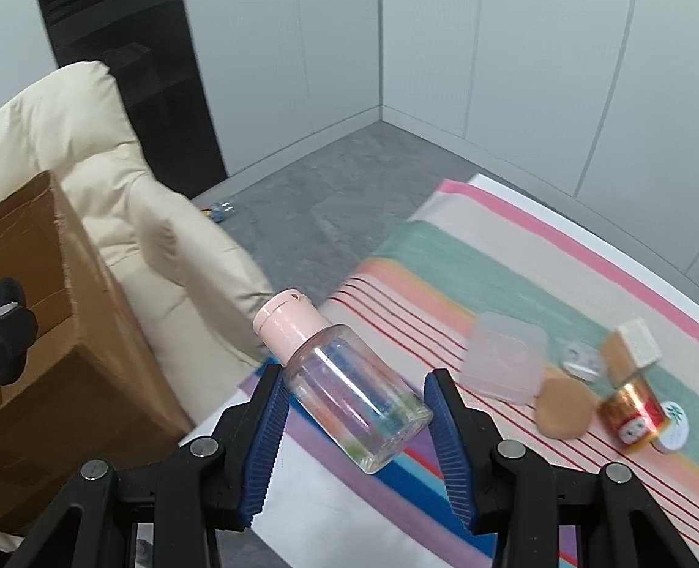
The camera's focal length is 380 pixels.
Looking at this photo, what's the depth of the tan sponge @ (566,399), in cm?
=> 30.4 cm
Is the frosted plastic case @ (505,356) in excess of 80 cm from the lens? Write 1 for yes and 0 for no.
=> 0
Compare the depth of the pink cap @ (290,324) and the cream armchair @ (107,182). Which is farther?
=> the cream armchair
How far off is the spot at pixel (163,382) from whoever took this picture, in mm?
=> 378 mm
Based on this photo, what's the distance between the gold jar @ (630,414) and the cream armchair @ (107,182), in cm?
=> 71.0 cm
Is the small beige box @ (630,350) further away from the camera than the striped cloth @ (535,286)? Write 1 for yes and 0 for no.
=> 0
